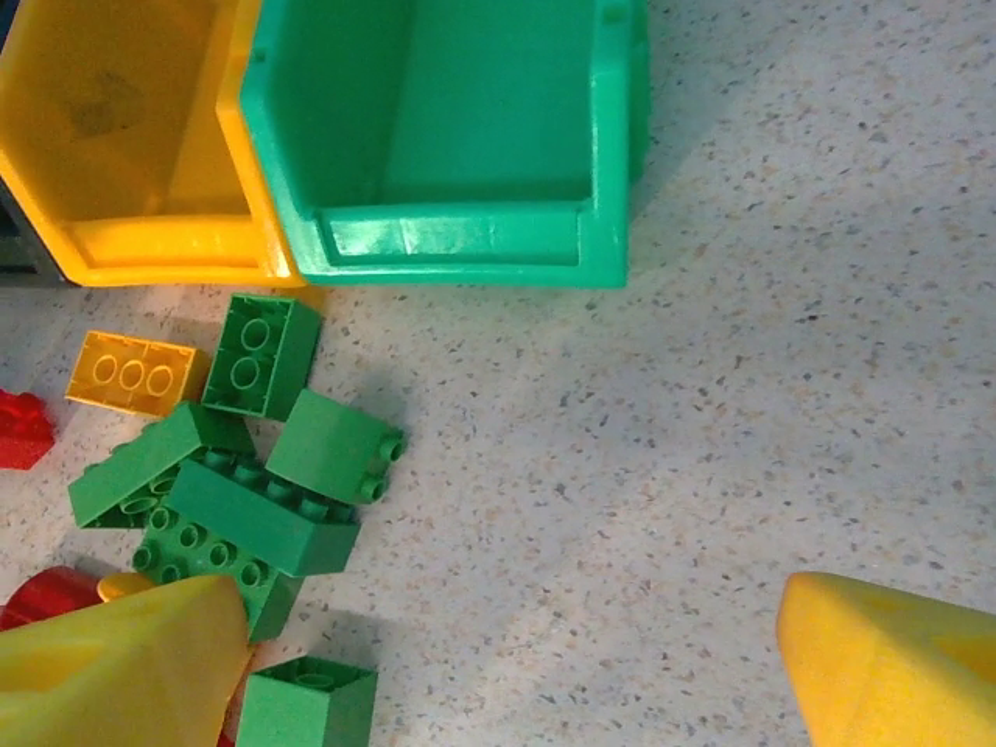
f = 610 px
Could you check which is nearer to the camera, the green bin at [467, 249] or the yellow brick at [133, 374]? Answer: the green bin
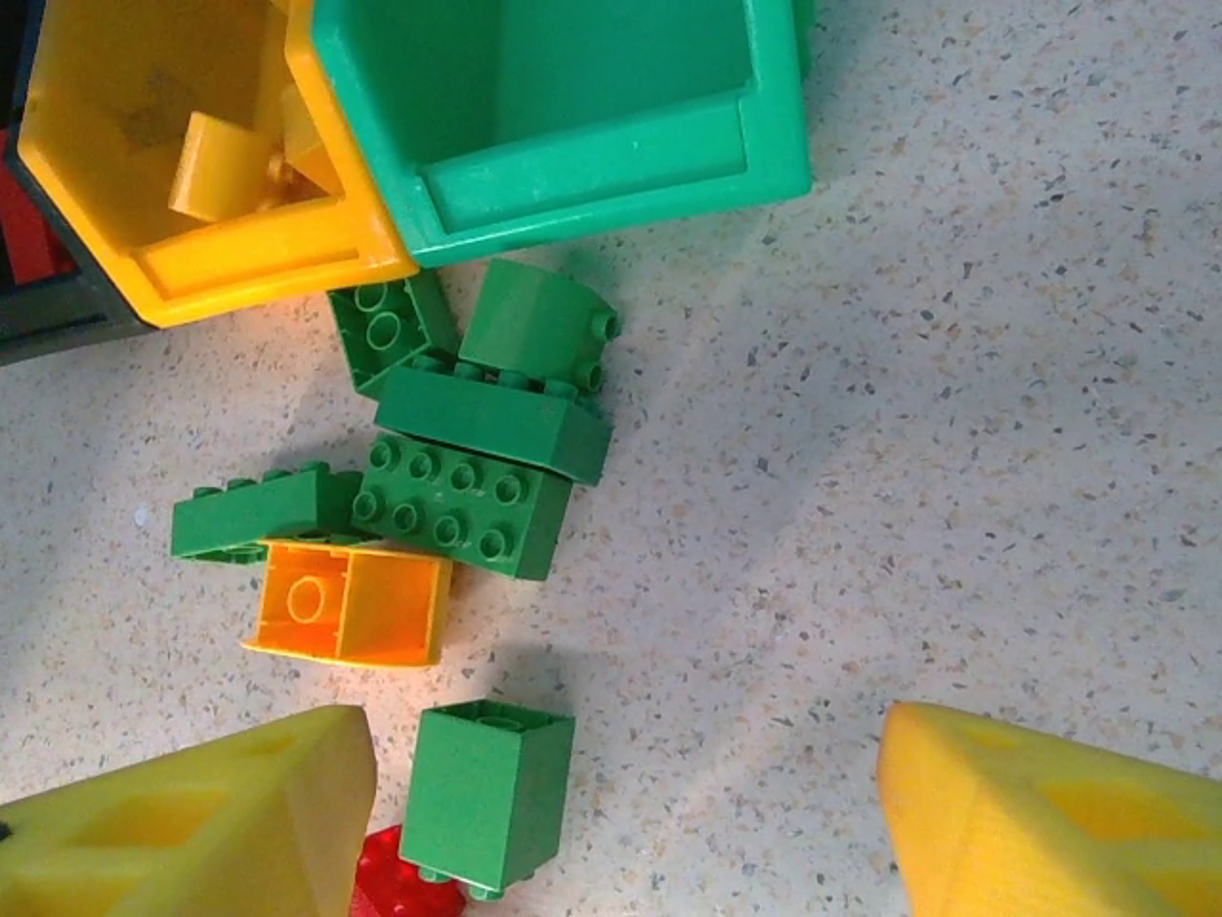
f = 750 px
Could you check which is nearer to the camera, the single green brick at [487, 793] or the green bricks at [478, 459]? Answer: the single green brick
